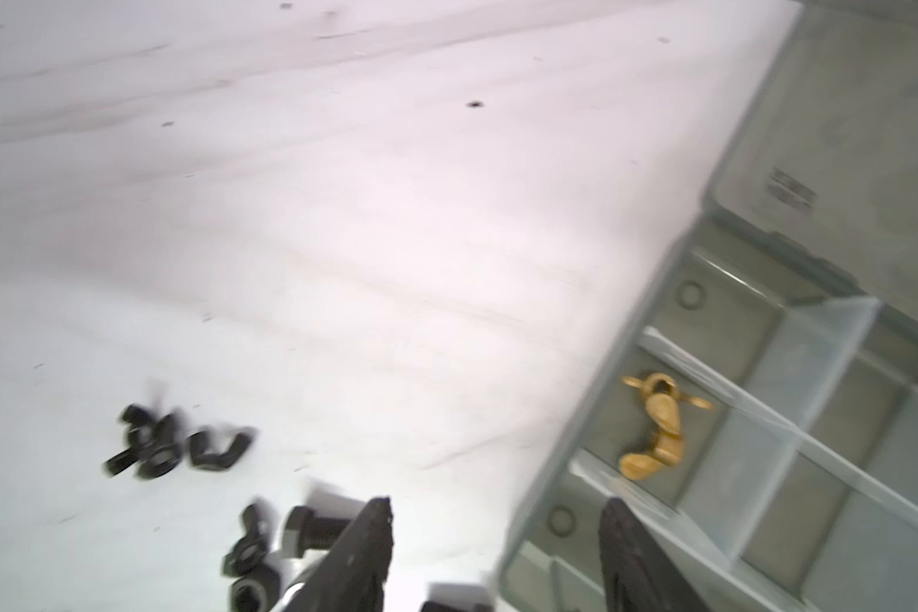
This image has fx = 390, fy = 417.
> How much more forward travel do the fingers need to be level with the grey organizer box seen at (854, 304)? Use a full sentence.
Counting only the direction the gripper points, the grey organizer box seen at (854, 304) is ahead of the jaw tips by 9.1 cm.
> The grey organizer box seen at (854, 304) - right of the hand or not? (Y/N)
Y
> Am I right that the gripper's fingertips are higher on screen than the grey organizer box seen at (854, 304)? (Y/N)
N.
